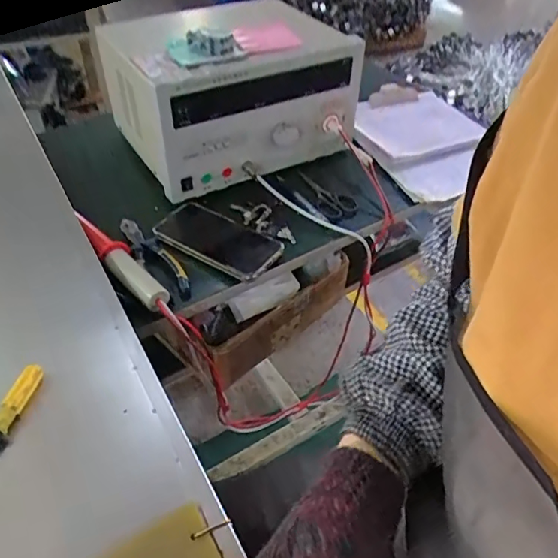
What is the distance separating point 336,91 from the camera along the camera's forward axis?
774mm

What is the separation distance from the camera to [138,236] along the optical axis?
2.236 ft

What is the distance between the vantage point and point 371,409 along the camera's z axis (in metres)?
0.357

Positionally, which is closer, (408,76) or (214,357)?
(214,357)

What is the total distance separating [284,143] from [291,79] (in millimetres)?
91

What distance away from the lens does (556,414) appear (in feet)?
0.720

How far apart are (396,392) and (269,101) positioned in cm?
49.8

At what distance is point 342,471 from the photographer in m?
0.319

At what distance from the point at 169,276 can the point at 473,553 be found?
47.1 centimetres

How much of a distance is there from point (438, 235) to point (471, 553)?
0.245 meters

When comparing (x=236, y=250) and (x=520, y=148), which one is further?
(x=236, y=250)

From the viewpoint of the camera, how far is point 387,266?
3.033ft

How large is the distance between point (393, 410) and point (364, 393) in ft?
0.079

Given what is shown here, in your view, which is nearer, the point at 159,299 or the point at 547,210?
the point at 547,210

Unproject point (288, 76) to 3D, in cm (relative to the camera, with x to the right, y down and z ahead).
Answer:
(1.4, -28.2, 72.2)

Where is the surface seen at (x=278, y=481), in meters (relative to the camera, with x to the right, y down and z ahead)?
(-0.002, 0.446, 1.143)

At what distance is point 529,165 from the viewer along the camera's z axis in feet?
0.816

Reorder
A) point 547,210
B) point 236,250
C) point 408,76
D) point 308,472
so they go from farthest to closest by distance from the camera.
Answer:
point 408,76, point 308,472, point 236,250, point 547,210

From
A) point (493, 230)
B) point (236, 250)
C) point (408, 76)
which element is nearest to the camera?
point (493, 230)

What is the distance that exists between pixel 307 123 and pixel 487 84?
73.46 inches

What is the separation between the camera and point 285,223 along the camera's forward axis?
71.7cm

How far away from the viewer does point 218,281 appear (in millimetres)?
640

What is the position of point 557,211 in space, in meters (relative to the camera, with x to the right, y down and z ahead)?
(0.126, -0.031, 0.234)
